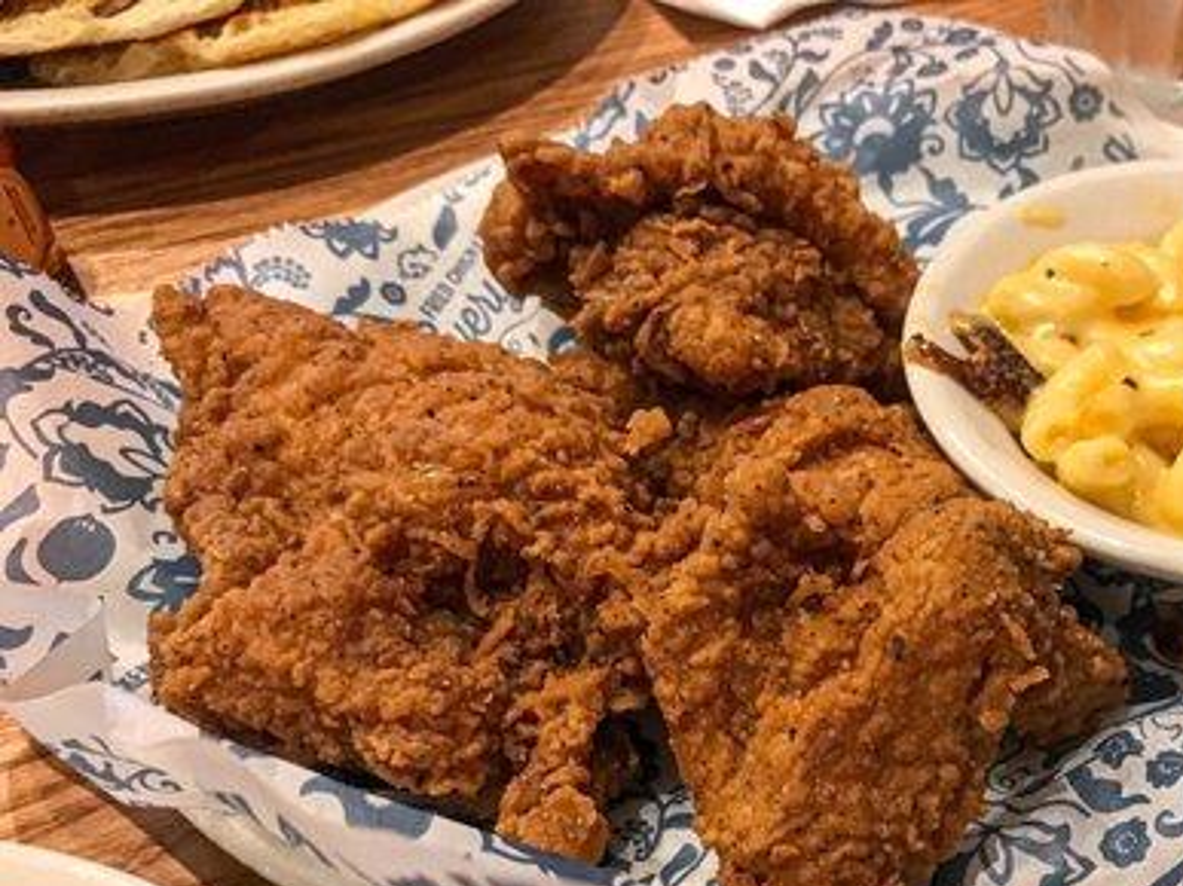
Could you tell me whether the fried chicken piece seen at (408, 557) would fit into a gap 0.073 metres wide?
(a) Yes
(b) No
(b) No

